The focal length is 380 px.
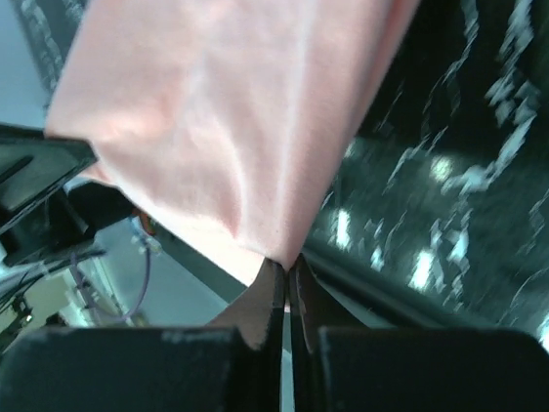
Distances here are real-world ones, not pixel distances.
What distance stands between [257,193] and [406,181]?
90 mm

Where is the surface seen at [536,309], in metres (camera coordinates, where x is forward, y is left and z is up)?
(0.174, -0.125, -0.049)

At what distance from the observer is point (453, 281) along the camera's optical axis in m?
0.20

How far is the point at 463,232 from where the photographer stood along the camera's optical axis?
186 millimetres

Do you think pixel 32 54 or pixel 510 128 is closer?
pixel 510 128

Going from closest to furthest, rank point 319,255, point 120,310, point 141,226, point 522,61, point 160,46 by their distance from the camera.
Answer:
point 522,61
point 160,46
point 319,255
point 141,226
point 120,310

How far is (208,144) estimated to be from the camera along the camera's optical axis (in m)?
0.18

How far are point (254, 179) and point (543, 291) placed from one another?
0.463 ft

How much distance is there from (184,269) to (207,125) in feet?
1.14

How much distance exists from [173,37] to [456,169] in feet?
0.54

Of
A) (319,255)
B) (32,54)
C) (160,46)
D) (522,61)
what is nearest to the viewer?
(522,61)

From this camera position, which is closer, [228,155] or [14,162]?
[228,155]

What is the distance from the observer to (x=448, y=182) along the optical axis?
18.1 cm

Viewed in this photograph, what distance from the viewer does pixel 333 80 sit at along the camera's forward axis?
14.7 cm

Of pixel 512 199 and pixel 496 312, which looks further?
pixel 496 312

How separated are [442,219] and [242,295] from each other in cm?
13.3

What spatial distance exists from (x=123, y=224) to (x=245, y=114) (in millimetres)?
503

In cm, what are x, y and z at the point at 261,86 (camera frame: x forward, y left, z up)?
(17.5, 0.6, 5.4)

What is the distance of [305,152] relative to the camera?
14.3 centimetres

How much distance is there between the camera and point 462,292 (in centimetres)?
20.2

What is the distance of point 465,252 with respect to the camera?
190mm

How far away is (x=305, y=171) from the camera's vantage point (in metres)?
0.14

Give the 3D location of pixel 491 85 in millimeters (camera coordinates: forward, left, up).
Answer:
(150, -88, 49)
